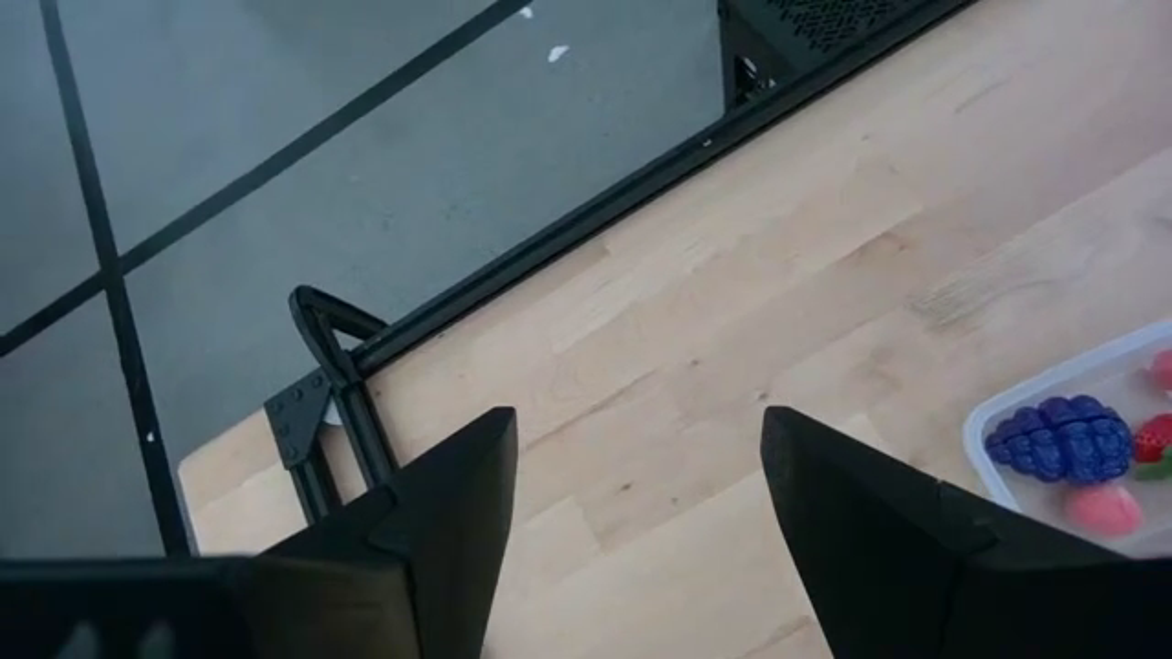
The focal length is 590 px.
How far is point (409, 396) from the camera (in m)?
0.466
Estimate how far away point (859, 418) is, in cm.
38.3
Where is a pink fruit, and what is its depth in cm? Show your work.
Location: (1105, 513)
Endpoints: (1105, 484), (1105, 535)
Apparent span = 535 - 484 = 51 px
True span ≈ 2.8 cm
Depth = focal length · true span / apparent span = 590 · 2.8 / 51 = 32.4 cm
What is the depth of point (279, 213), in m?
1.639
